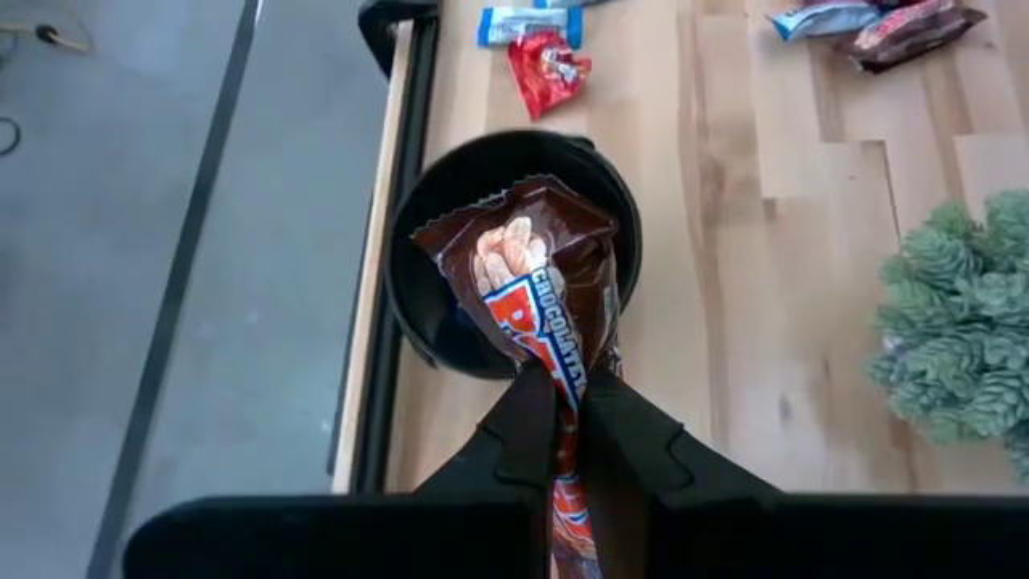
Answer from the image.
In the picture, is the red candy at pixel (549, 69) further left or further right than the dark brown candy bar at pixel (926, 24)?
left

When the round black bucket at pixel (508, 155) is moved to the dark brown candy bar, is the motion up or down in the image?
up

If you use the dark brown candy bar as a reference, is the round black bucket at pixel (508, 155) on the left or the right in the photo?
left

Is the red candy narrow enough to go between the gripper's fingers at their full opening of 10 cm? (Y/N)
Y

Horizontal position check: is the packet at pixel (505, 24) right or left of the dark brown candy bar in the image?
left

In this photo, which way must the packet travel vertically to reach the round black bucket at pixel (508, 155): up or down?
down

